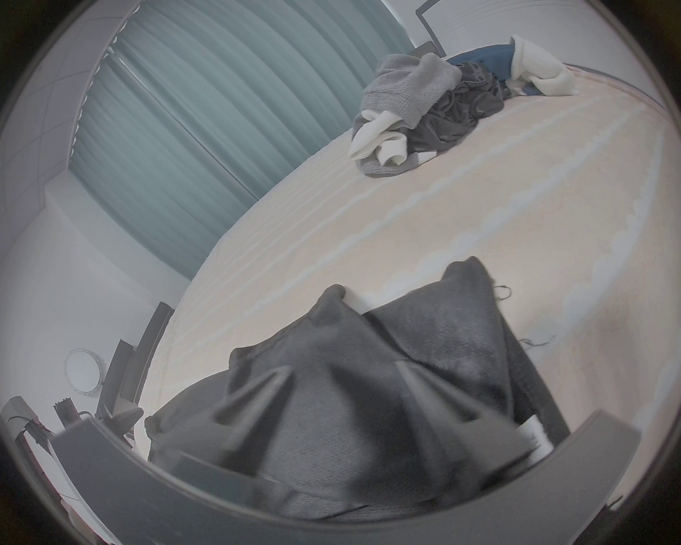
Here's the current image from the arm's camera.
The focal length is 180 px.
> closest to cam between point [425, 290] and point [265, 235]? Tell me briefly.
Point [425, 290] is closest.
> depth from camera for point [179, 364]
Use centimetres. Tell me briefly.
Estimated at 31.4 centimeters.
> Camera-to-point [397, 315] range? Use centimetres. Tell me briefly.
Somewhere near 10.1 centimeters.
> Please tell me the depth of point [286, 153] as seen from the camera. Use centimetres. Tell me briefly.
Its depth is about 123.5 centimeters.
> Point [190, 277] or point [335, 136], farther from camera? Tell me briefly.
Farther: point [190, 277]
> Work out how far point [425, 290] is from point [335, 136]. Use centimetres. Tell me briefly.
They're about 148.4 centimeters apart.
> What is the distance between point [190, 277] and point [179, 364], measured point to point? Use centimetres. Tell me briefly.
approx 237.1 centimeters
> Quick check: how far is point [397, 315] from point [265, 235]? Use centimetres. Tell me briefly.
That's roughly 39.7 centimeters.
